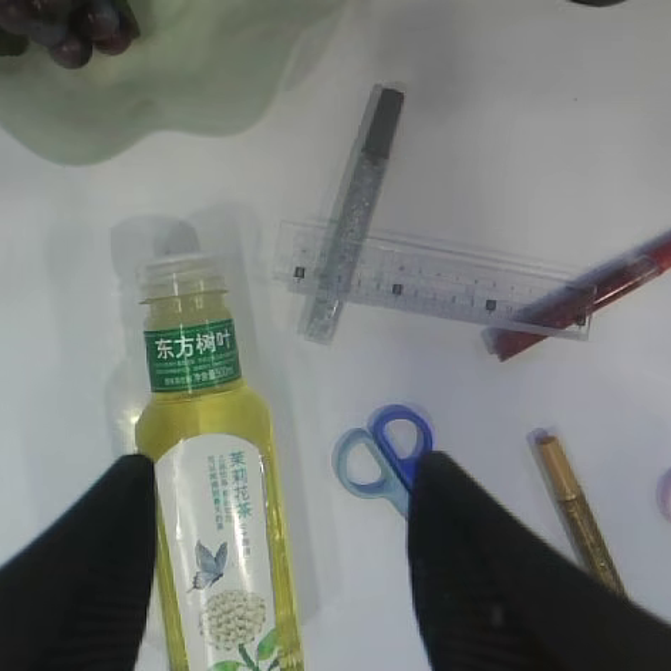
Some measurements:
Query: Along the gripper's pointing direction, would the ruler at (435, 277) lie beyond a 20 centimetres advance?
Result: Yes
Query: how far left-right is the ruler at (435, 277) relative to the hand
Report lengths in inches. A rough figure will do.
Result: 3 right
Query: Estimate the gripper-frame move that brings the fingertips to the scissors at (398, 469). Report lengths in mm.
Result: 62 right, 128 down and 206 forward
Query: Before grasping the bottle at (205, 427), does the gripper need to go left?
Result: Yes
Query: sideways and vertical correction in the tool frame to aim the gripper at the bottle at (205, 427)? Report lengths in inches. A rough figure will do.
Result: 1 left and 3 down
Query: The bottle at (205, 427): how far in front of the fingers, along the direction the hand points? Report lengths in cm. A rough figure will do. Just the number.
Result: 15
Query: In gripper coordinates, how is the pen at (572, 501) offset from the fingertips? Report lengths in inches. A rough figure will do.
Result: 6 right, 6 down and 8 forward
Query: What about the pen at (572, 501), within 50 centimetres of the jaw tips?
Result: Yes
